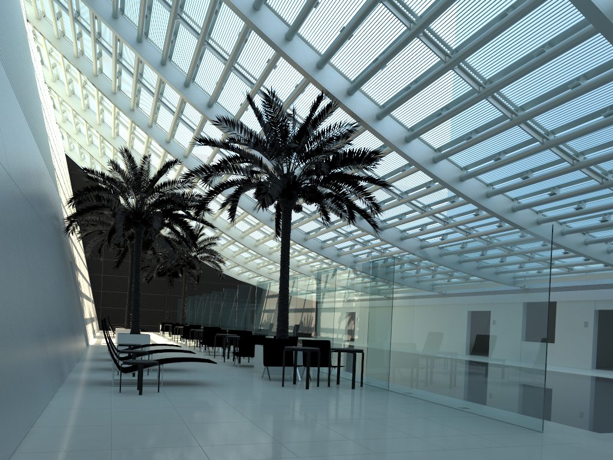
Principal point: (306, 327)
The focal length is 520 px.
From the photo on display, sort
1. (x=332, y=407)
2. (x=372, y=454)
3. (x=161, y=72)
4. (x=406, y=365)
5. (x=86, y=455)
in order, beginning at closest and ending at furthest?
(x=86, y=455), (x=372, y=454), (x=332, y=407), (x=406, y=365), (x=161, y=72)

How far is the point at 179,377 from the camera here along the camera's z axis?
10900 mm

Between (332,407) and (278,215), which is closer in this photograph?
(332,407)

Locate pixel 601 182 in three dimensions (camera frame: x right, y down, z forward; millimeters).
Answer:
(6805, -3340, 12047)

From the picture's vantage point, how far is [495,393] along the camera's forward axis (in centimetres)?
745

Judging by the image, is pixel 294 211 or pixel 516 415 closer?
pixel 516 415

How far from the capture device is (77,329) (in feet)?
51.3

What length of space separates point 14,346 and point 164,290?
36.9 meters

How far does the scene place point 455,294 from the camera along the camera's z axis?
331 inches

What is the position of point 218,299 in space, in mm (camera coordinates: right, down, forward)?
(-4427, -1403, 26169)

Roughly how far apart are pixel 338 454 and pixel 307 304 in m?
9.91

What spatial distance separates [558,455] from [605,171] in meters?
9.33

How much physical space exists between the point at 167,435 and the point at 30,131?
10511mm

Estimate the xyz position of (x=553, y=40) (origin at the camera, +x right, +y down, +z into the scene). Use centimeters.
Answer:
(438, -508, 925)

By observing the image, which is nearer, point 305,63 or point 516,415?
point 516,415

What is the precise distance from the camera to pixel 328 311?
1290 cm

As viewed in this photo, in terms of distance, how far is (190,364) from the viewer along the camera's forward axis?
1411 cm

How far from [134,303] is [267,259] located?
18.4 metres

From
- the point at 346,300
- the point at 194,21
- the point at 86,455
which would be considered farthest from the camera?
the point at 194,21

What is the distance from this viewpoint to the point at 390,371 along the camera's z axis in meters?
10.3

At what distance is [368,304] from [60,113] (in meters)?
28.4

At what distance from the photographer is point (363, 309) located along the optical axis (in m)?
11.5

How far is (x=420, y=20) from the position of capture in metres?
9.88
